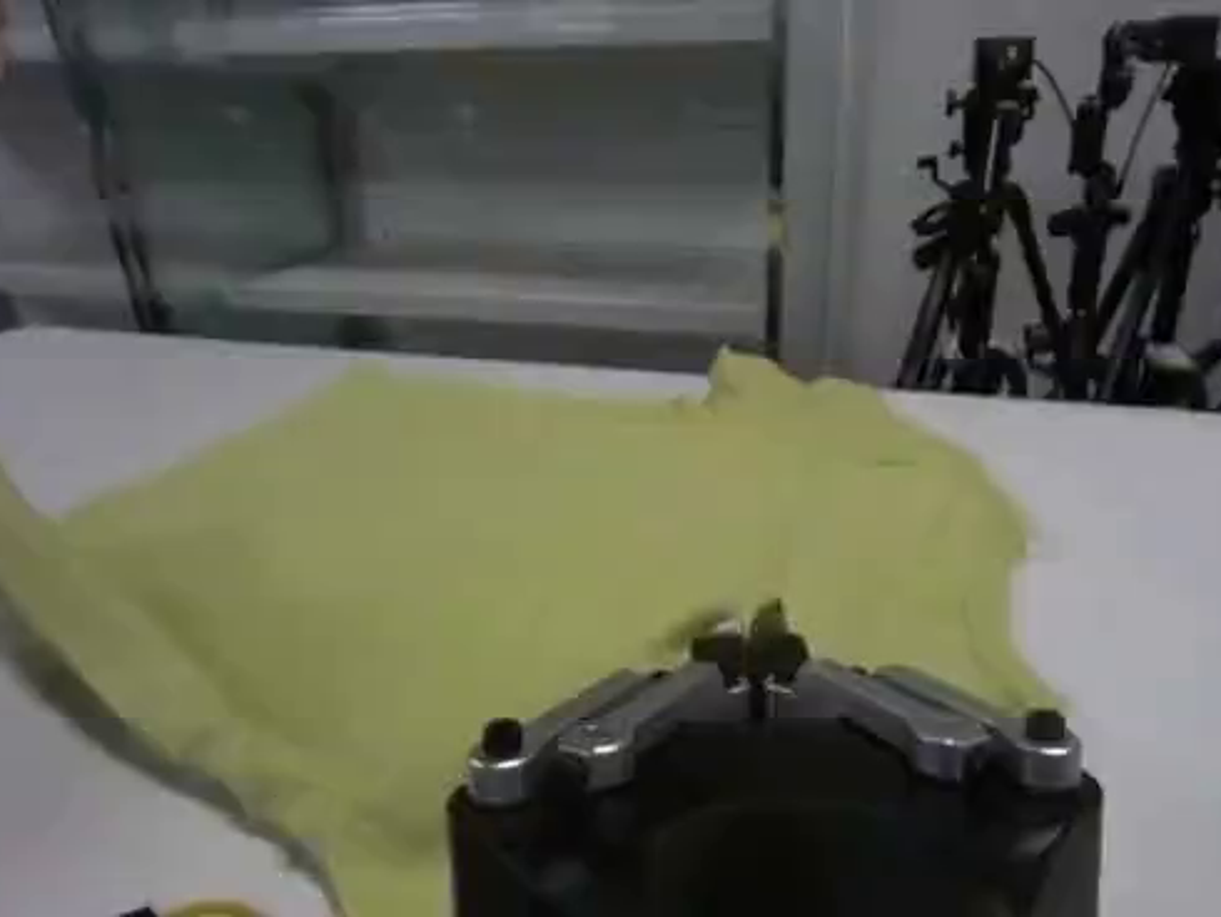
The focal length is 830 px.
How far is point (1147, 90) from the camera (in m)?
1.315
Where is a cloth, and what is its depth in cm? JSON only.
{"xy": [449, 546], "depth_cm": 42.6}
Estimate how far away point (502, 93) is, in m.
1.432
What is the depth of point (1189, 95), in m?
1.032
